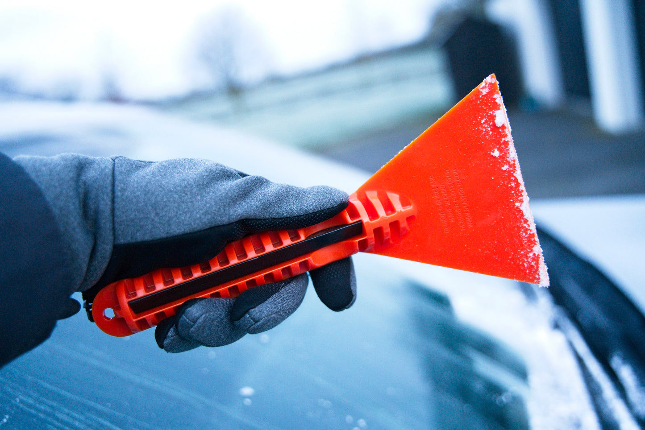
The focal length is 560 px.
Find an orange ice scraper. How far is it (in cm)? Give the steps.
Position in the image: (382, 217)
Opposite edges: (95, 316), (520, 175)
Size in pixels = √((520 - 95)² + (316 - 175)²) = 448 px
Real size ≈ 22.8 cm
Distance from the camera = focal length × real size / size in pixels = 560 × 22.8 / 448 = 28.5 cm
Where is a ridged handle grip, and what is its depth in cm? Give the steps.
Position in the image: (254, 263)
Opposite edges: (94, 317), (414, 208)
Size in pixels = √((414 - 94)² + (317 - 208)²) = 338 px
Real size ≈ 16.7 cm
Distance from the camera = focal length × real size / size in pixels = 560 × 16.7 / 338 = 27.7 cm
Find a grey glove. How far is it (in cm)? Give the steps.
Position in the image: (183, 234)
Opposite edges: (15, 159), (353, 283)
Size in pixels = √((353 - 15)² + (283 - 159)²) = 360 px
Real size ≈ 16.9 cm
Distance from the camera = focal length × real size / size in pixels = 560 × 16.9 / 360 = 26.3 cm
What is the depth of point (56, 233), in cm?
23.7
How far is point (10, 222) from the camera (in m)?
0.227
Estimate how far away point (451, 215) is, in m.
0.295
